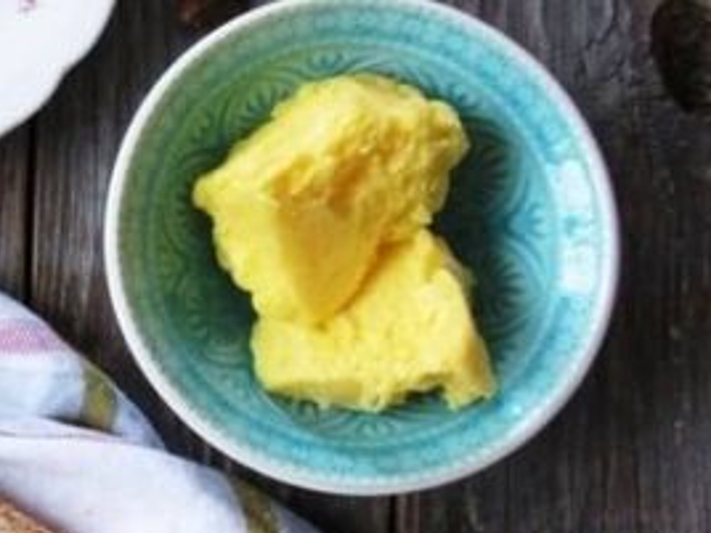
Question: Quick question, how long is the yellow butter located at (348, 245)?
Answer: Maybe 8.1 cm.

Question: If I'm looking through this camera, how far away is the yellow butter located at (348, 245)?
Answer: Looks like 81.3 cm.

